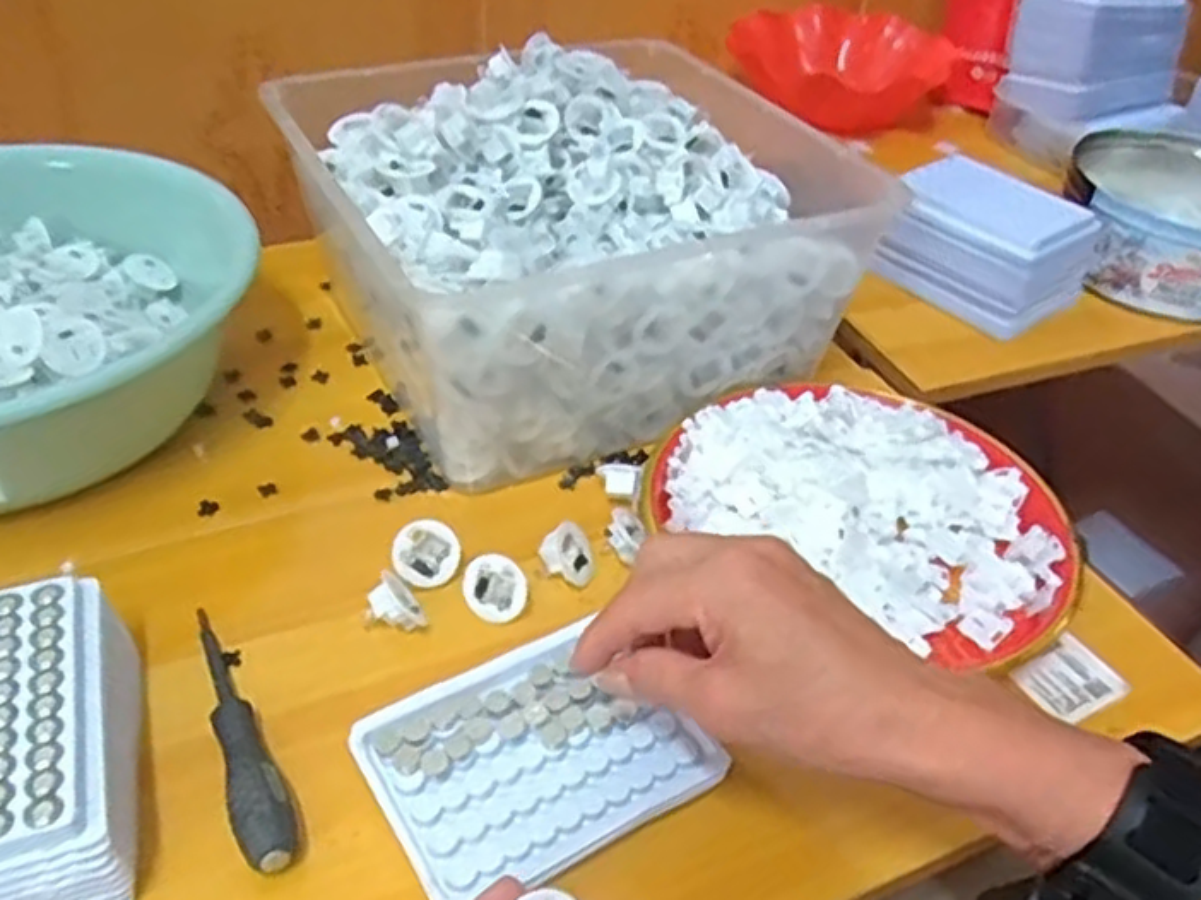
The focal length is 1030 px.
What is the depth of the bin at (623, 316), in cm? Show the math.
Edges: (303, 199), (903, 199)
True span across the view ≈ 37.7 cm
Span in the image = 903 - 303 = 600 px
Distance = focal length * true span / span in the image = 1030 * 37.7 / 600 = 64.7 cm
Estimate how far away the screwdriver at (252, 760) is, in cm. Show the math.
Edges: (199, 607), (279, 873)
True span across the view ≈ 11.8 cm
Span in the image = sqrt((279 - 199)^2 + (873 - 607)^2) = 278 px
Distance = focal length * true span / span in the image = 1030 * 11.8 / 278 = 43.7 cm
